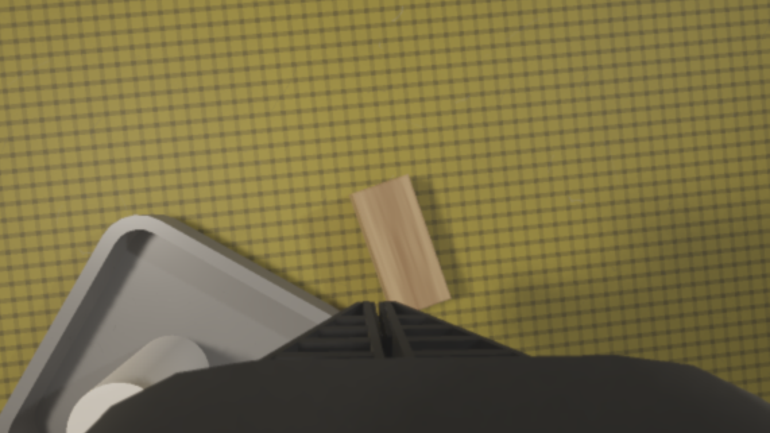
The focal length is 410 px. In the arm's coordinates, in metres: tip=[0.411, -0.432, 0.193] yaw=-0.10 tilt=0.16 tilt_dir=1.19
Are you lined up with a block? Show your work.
Block: at (399, 243)
Where the gripper would land: (347, 256)
Gap right in the image ~ 0.027 m
Gap up in the image ~ 0.010 m
Image right, in the arm's axes = (cos(yaw), sin(yaw)) = (cos(-0.10), sin(-0.10)) = (0.995, -0.100)
Image up, in the arm's axes = (-sin(yaw), cos(yaw)) = (0.100, 0.995)
Move = gap right * image right + gap up * image up = 0.027 * (0.995, -0.100) + 0.010 * (0.100, 0.995) = (0.028, 0.007) m
New position = tip + move = (0.411, -0.432) + (0.028, 0.007) = (0.439, -0.425) m
Distance to move = sqrt(0.028**2 + 0.007**2) = 0.029 m
Lined up (within 0.02 m)? 0.029 >= 0.02, so no
